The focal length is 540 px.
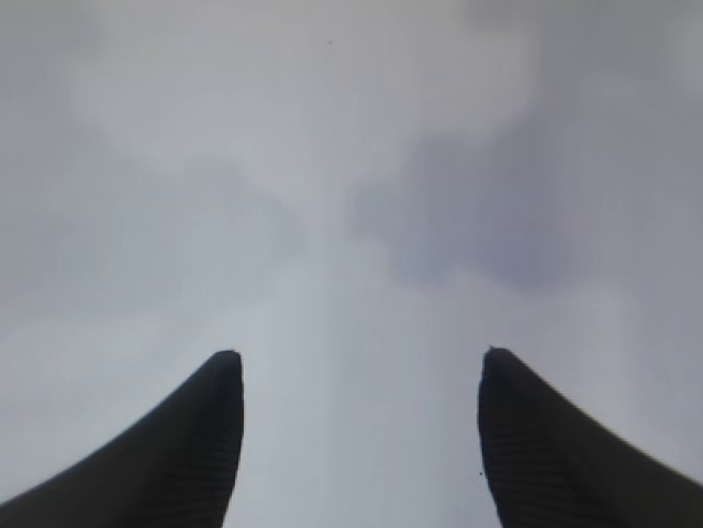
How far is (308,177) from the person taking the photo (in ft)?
0.78

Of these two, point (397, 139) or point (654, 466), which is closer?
point (654, 466)

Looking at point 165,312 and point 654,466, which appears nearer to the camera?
point 654,466

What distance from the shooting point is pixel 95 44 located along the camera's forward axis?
236 mm

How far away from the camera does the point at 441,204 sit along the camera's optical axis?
23.7cm

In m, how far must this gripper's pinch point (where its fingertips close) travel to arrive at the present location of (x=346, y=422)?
0.12

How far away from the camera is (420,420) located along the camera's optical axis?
23.6 centimetres

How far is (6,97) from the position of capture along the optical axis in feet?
0.77

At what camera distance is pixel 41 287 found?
0.770 feet

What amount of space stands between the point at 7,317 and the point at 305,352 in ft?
0.42

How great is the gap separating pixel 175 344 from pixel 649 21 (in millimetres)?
250

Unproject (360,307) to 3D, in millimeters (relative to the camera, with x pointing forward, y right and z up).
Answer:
(236, 4, -27)

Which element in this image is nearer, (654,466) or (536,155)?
(654,466)

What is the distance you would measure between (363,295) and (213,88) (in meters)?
0.11

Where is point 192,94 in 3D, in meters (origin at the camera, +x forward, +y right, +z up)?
(0.236, -0.069, 0.066)

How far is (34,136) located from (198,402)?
0.636 ft

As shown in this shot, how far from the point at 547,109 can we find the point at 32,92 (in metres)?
0.22

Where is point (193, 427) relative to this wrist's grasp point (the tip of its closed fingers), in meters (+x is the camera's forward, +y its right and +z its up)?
(-0.032, -0.028, 0.002)

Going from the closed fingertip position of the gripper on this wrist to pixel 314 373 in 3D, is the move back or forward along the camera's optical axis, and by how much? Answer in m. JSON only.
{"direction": "forward", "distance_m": 0.115}

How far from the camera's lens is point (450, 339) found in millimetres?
236

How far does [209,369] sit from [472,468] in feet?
0.55

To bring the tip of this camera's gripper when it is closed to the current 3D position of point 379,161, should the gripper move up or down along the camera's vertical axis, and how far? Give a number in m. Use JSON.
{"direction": "up", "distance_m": 0.069}

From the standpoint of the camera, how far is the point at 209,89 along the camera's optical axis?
0.775ft

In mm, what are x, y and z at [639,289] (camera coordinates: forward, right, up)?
(237, 125, -19)

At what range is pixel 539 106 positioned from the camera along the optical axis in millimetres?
237
